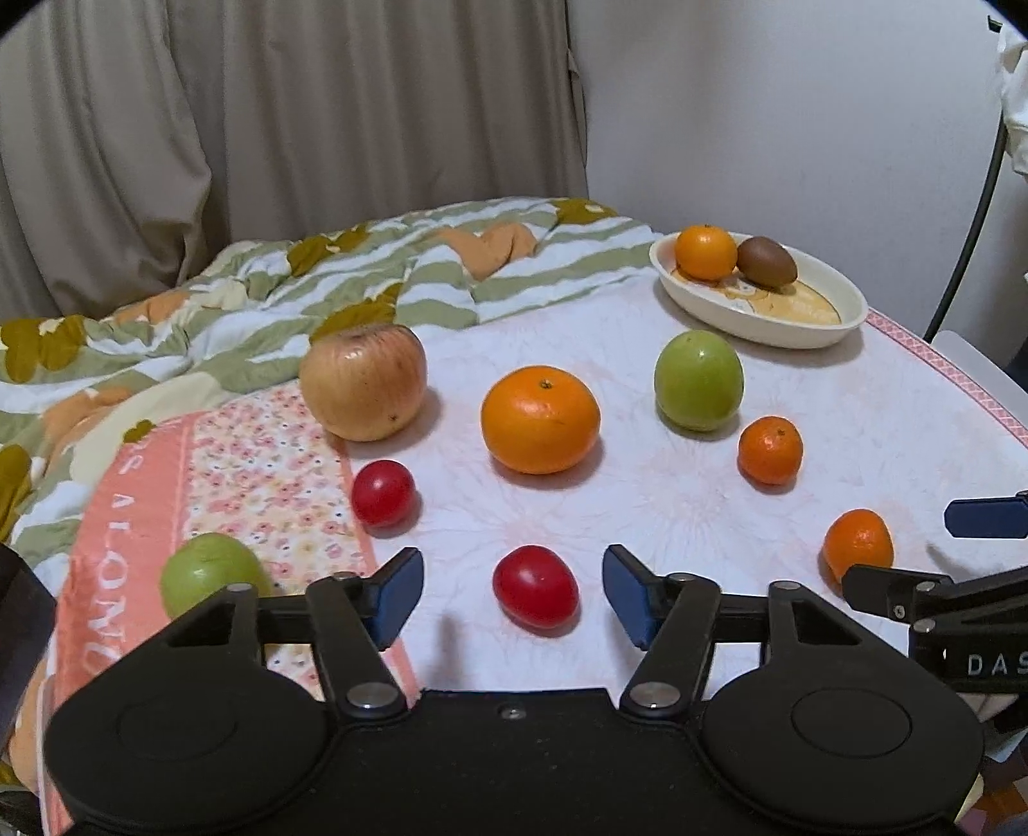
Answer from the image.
Loading items starting from the right side of the image, is the brown kiwi near (765, 262) loaded after or before the red cherry tomato near (533, 584)?
Answer: before
With pixel x growing to the right, is the x of the brown kiwi near (765, 262) minus the x of the red cherry tomato near (533, 584) positive or negative?
Answer: positive
If the brown kiwi near (765, 262) and the red cherry tomato near (533, 584) swapped places, would the brown kiwi near (765, 262) look bigger to the camera afterward?
Answer: yes
